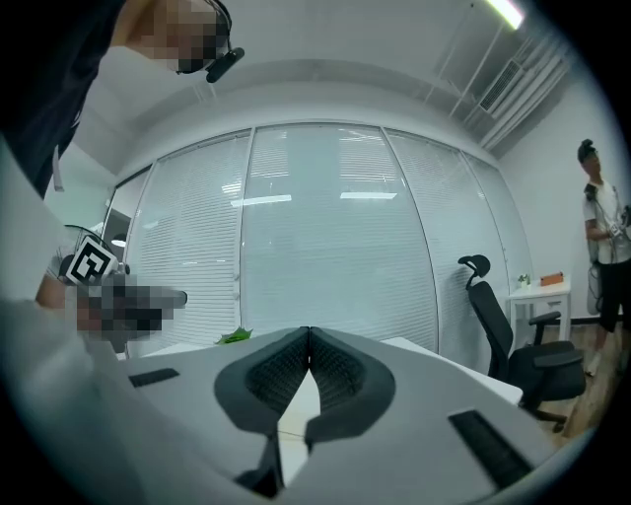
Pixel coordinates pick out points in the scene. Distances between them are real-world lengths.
Straight-line distance, pixel (333,256) to pixel (190,299): 0.82 meters.
The distance separating pixel (295,232) and pixel (355,235) is roughly 0.32 meters.
The Euclidean distance from pixel (222,206) to pixel (420,179) measures 1.36 meters.
